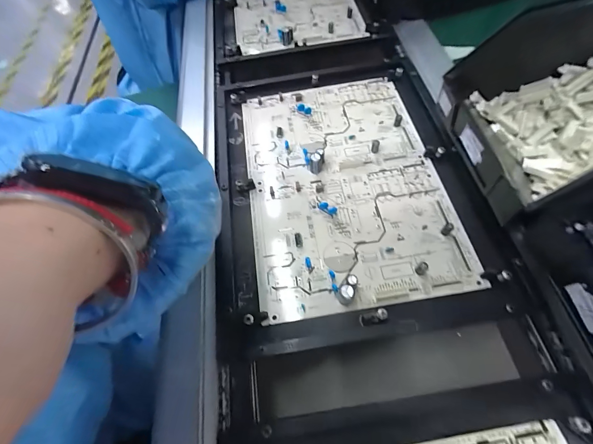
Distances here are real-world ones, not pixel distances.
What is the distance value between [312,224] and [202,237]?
6.25 inches

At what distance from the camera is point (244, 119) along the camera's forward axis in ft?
1.23

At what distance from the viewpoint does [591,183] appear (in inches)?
7.25

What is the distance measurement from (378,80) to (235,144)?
8.24 inches

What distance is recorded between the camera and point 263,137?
355mm

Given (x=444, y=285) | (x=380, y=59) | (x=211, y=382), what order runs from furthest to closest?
1. (x=380, y=59)
2. (x=444, y=285)
3. (x=211, y=382)

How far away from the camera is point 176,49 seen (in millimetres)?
649

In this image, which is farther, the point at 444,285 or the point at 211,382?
the point at 444,285

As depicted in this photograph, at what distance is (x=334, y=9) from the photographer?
490 mm

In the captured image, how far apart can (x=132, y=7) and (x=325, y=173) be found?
60.5cm

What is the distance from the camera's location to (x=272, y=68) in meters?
0.41

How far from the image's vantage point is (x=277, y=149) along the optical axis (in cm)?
34.3

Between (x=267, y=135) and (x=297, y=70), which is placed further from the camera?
(x=297, y=70)

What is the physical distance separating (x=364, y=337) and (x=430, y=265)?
8.9cm

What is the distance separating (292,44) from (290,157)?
21.0cm

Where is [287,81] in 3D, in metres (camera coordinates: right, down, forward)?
(-0.012, -0.188, 0.392)

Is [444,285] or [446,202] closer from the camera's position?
[444,285]

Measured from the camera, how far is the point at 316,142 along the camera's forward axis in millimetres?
344

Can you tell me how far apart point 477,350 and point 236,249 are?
0.906ft

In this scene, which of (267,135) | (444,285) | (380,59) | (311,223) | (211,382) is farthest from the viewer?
(380,59)

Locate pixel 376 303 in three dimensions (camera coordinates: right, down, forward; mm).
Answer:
(68, 70, 249)

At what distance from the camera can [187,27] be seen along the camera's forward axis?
0.56 m

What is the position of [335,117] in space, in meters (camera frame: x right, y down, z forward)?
(0.048, -0.130, 0.363)
